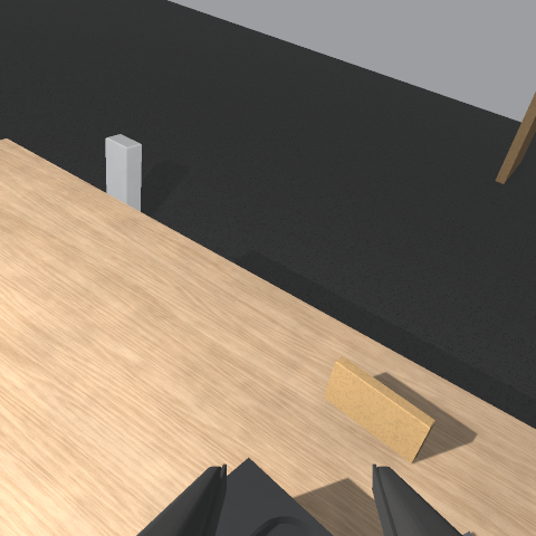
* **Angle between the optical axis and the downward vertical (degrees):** 55
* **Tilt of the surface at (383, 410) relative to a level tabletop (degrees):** 90
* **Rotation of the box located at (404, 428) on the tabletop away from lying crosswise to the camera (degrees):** 42
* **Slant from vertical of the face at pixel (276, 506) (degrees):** 90
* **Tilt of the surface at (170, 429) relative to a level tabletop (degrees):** 0
